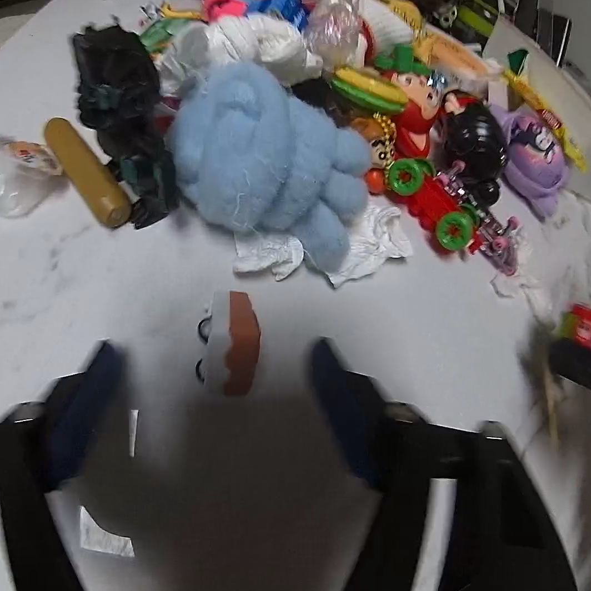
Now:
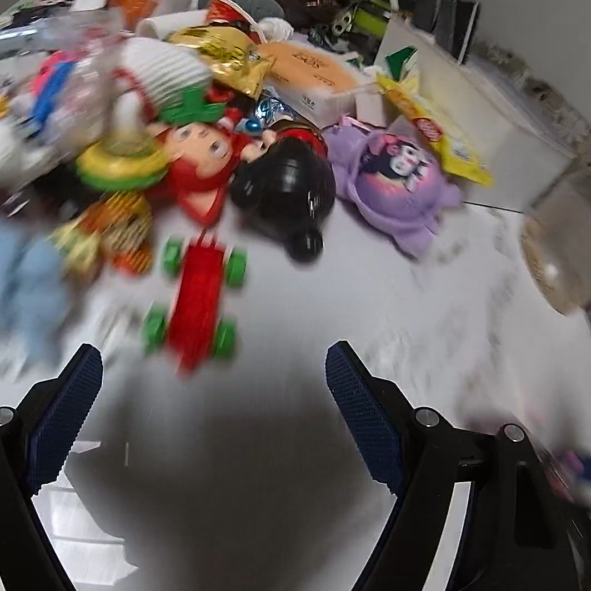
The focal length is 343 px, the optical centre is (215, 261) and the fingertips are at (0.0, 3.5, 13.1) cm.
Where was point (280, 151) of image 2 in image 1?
[474, 112]
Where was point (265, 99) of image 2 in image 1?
[431, 70]
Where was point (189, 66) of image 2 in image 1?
[400, 27]
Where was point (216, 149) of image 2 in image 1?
[431, 98]
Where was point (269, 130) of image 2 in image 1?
[451, 94]
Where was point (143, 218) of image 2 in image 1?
[392, 140]
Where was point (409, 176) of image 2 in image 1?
[547, 151]
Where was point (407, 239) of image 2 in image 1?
[541, 202]
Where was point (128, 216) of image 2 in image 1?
[385, 135]
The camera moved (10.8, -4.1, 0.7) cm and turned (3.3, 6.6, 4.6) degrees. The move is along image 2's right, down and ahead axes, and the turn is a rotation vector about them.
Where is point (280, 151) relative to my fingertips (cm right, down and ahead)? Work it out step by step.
Match in image 1: (474, 112)
Lens distortion: too large to triangulate
Depth: about 17.8 cm
Right of the camera: about 3.5 cm
Down from the camera: about -6.0 cm
From the fingertips = (right, down, depth) - fingertips = (3.5, -6.0, 17.8) - (0.0, 3.5, 13.1) = (3.5, -9.5, 4.7) cm
If I closed now, would that point be between the fingertips? no
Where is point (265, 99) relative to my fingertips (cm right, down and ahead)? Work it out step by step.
Match in image 1: (431, 70)
Lens distortion: too large to triangulate
Depth: about 24.2 cm
Right of the camera: about 3.9 cm
Down from the camera: about -12.5 cm
From the fingertips = (right, down, depth) - fingertips = (3.9, -12.5, 24.2) - (0.0, 3.5, 13.1) = (3.9, -16.0, 11.1) cm
If I closed now, would that point be between the fingertips? no
